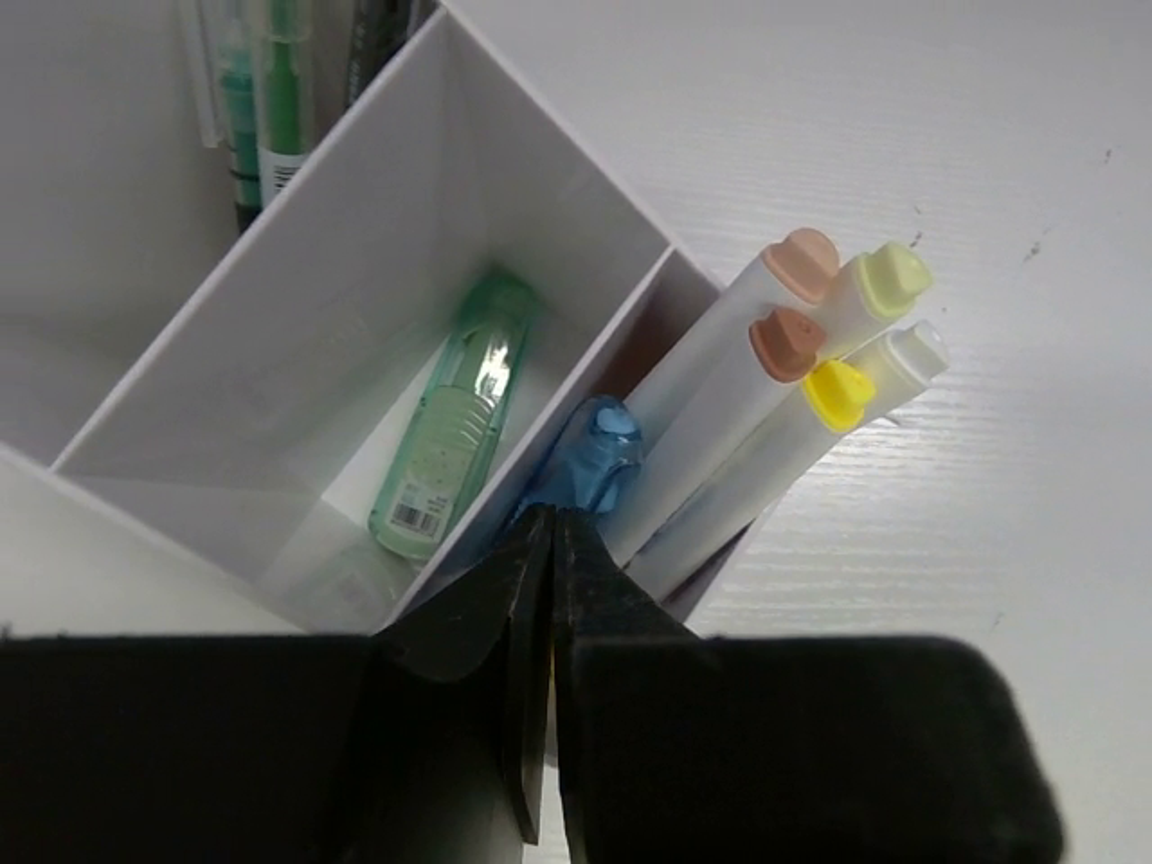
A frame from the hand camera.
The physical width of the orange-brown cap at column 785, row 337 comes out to 1 centimeter.
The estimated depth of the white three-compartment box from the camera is 14 centimeters.
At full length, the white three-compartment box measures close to 9 centimeters.
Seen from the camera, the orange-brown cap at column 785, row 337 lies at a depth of 11 centimeters.
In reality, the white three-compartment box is 6 centimeters wide.
